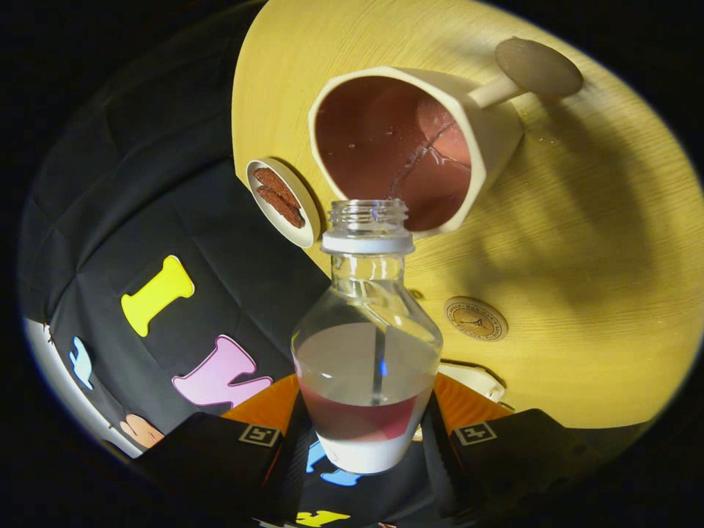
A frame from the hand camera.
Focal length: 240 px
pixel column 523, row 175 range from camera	12.7cm.
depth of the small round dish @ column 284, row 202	42.0cm.
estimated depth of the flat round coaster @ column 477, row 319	28.9cm.
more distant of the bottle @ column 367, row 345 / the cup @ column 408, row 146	The cup.
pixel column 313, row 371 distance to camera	8.1cm.
